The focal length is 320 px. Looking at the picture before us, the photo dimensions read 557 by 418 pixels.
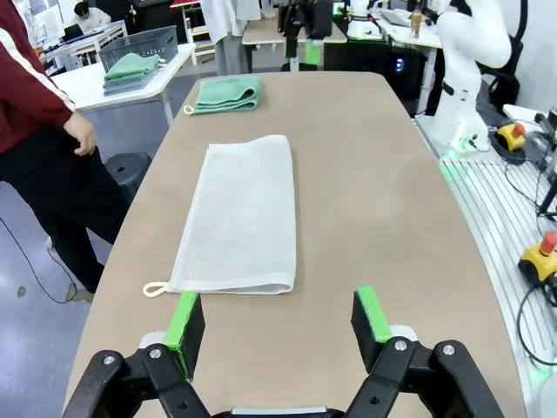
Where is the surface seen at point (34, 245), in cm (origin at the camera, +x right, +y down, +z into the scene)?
(-160.2, 19.8, 164.2)

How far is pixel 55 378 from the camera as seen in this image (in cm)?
107.4

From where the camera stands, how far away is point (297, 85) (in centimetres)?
85.5

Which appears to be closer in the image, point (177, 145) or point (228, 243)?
point (228, 243)

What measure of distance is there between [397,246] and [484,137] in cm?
64.4

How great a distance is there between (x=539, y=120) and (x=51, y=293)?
2428 mm

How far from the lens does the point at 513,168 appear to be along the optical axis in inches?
31.08

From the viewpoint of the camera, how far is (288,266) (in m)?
0.44

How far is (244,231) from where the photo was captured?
1.598 ft

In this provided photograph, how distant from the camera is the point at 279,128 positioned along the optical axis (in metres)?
0.69

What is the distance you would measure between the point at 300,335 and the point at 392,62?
2146 millimetres

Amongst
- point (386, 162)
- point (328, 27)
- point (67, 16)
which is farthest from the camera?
point (67, 16)

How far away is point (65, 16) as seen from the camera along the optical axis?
2.57 meters

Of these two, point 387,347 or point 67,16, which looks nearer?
point 387,347

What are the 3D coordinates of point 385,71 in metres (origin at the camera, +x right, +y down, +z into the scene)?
(0.770, -1.015, 1.996)

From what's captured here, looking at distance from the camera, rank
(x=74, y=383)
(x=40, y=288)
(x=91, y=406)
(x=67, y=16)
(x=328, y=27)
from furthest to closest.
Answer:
1. (x=67, y=16)
2. (x=40, y=288)
3. (x=328, y=27)
4. (x=74, y=383)
5. (x=91, y=406)

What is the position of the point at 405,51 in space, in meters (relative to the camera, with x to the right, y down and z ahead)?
(0.897, -1.145, 1.891)

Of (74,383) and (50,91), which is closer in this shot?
(74,383)

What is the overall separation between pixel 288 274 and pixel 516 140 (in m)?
0.91

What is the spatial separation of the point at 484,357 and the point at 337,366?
199 millimetres

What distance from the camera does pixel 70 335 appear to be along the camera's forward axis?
1.24 metres

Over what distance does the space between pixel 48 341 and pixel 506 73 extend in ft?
11.59

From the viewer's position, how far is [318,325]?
1.235 ft
